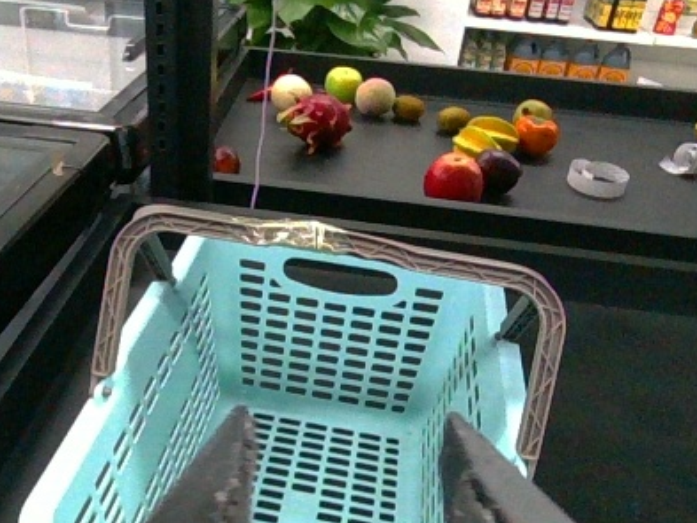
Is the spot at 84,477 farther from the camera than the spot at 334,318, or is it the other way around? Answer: The spot at 334,318.
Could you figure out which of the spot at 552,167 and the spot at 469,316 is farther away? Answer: It would be the spot at 552,167.
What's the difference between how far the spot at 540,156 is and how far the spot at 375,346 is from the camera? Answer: Roughly 760 millimeters.
